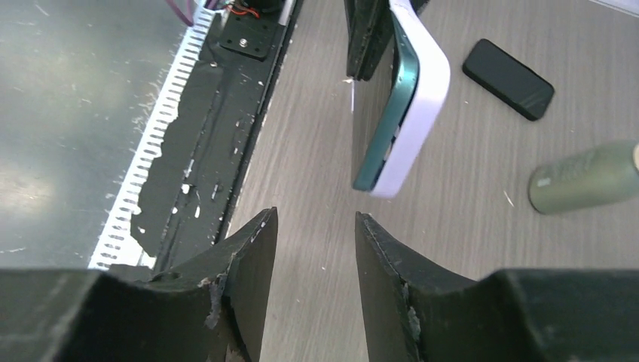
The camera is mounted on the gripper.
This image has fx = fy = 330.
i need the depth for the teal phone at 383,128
13.6 centimetres
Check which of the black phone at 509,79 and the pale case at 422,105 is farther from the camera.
the black phone
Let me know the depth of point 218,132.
43.2 centimetres
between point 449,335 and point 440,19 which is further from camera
point 440,19
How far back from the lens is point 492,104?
51.1 centimetres
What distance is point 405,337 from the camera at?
5.9 centimetres
